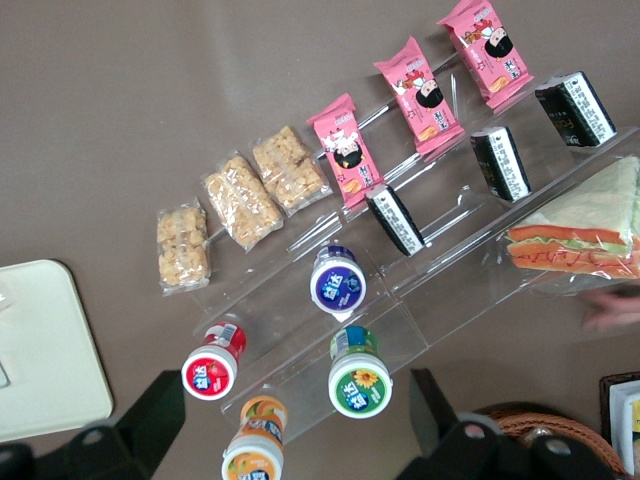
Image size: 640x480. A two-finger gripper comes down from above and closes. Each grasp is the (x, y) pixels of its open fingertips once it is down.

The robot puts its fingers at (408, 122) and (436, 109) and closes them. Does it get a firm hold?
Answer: No

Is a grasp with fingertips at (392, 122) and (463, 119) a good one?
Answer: Yes

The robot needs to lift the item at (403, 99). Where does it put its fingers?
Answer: [[388, 120], [440, 82]]

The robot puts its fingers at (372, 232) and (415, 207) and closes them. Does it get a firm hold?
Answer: Yes

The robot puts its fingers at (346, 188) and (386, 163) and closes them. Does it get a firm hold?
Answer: No

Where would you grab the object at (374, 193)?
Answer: [[372, 231], [412, 203]]

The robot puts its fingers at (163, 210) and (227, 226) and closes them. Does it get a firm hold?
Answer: No

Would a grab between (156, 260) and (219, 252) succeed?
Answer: Yes

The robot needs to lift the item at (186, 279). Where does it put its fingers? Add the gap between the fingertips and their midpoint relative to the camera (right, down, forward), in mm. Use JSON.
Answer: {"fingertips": [[154, 252], [217, 243]], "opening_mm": 87, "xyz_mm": [-187, 10, 519]}

